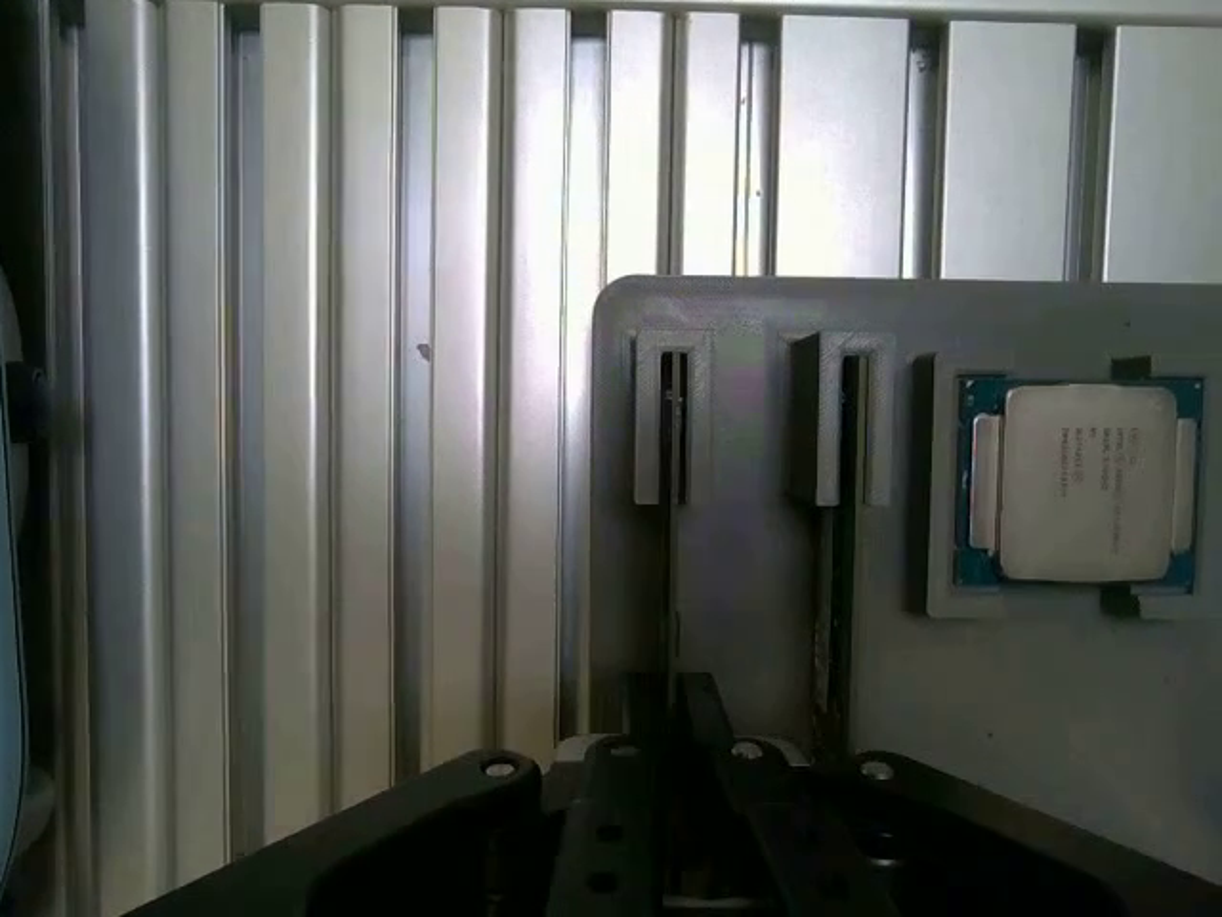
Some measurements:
To make the square silver-lidded processor chip seen at (1081, 482)'s bounding box enclose the grey moulded parts fixture seen at (764, 574) as well, do you extend it on the left or right side?
left
After turning the image 90 degrees counterclockwise, is the square silver-lidded processor chip seen at (1081, 482) below or above the grey moulded parts fixture seen at (764, 574)?
above
